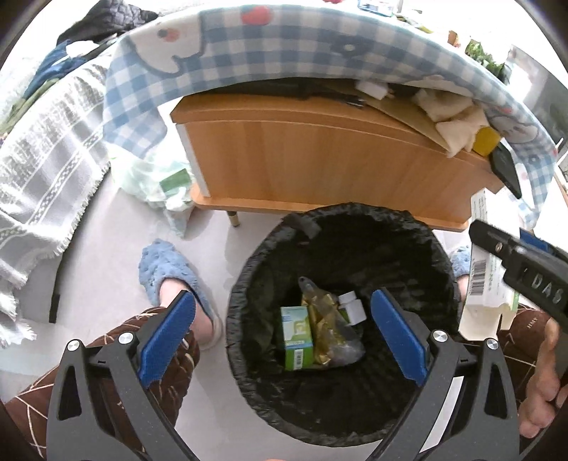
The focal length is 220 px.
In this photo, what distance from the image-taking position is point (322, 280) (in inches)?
15.26

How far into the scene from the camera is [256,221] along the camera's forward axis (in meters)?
0.544

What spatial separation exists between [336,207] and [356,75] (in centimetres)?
15.3

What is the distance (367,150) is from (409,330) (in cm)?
23.6

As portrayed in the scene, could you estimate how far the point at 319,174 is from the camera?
0.300 metres

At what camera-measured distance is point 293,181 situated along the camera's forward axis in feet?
1.047

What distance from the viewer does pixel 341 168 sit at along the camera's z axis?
28.5cm

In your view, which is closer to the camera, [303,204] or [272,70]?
[272,70]

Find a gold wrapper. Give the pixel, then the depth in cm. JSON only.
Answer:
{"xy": [321, 330], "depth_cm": 35.2}

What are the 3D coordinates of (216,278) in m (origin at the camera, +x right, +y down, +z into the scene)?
(-0.152, 0.105, 0.479)

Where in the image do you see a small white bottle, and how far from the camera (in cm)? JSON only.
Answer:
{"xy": [351, 309], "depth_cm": 39.0}

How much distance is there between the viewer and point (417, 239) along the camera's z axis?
0.787 feet

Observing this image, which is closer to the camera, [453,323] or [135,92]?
[135,92]

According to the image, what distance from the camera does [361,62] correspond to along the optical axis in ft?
0.464

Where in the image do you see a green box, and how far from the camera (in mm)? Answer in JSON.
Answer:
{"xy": [296, 335], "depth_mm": 335}

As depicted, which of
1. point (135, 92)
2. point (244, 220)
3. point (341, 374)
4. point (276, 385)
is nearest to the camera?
point (135, 92)

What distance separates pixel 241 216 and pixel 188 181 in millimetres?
162

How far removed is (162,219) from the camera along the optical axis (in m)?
0.529

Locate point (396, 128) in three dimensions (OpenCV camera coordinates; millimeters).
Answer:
(135, -123, 210)

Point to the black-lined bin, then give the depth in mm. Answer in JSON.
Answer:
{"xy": [248, 284], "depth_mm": 210}

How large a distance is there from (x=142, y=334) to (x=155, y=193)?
0.499 metres
